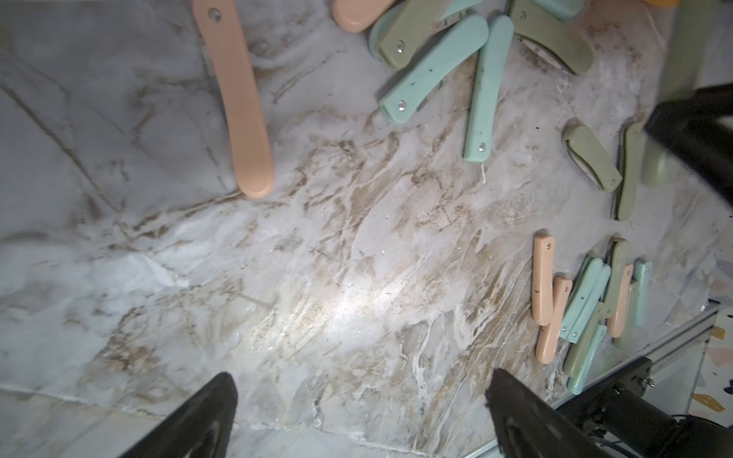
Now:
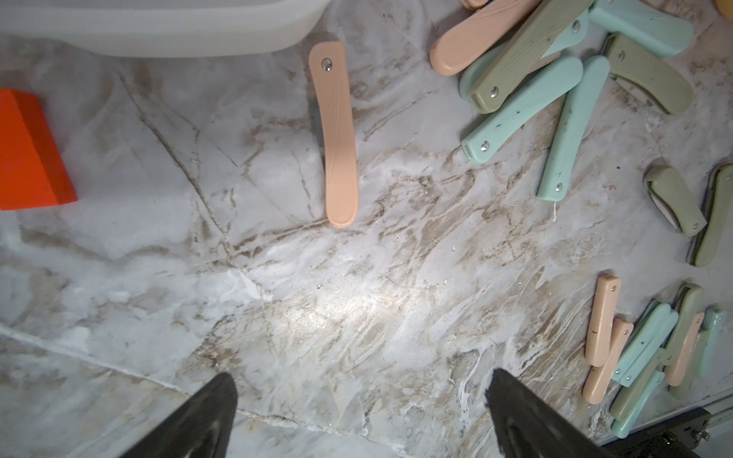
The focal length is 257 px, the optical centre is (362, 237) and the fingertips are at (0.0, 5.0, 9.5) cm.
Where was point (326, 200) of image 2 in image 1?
[235, 168]
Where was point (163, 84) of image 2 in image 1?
[15, 36]
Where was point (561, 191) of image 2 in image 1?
[485, 151]
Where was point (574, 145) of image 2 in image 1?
[491, 104]
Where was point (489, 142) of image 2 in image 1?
[406, 102]
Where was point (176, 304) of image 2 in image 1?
[67, 299]
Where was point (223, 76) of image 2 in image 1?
[92, 29]
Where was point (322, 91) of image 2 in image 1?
[213, 45]
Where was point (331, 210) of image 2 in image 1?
[242, 177]
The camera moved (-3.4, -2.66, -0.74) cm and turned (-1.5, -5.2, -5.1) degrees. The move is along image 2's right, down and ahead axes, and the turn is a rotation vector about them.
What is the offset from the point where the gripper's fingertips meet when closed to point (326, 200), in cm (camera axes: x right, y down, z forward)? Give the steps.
Same point in image 1: (235, 168)
Lens distortion: small
Corrected for the turn = (235, 168) rotated by (1.5, 5.2, 5.1) degrees = (269, 154)
Parallax in x = 269 - 326 = -57 px
Pixels from centre = 269 - 362 = -93 px
Depth = (focal length · move right - pixels from centre · move ahead) / parallax = (257 · (-3.4) - (-93) · (-0.74)) / (-57) = (-873.8 - 68.82) / (-57) = -942.62 / (-57) = 16.5 cm
Right of the camera ≈ -2.3 cm
Down from the camera ≈ -2.2 cm
Offset = (right, down, depth) - fingertips = (-2.3, -2.2, 16.5) - (0.0, 5.0, 9.5) = (-2.3, -7.2, 7.0) cm
Between the fingers? no
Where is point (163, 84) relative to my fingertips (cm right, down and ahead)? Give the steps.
Same point in image 1: (15, 36)
Lens distortion: small
Corrected for the turn = (15, 36) rotated by (1.5, 5.2, 5.1) degrees = (85, 20)
Parallax in x = 85 - 163 = -78 px
Pixels from centre = 85 - 362 = -277 px
Depth = (focal length · move right - pixels from centre · move ahead) / parallax = (257 · (-3.4) - (-277) · (-0.74)) / (-78) = (-873.8 - 204.98) / (-78) = -1078.78 / (-78) = 13.8 cm
Right of the camera ≈ -10.6 cm
Down from the camera ≈ -7.7 cm
Offset = (right, down, depth) - fingertips = (-10.6, -7.7, 13.8) - (0.0, 5.0, 9.5) = (-10.6, -12.7, 4.3) cm
Between the fingers? no
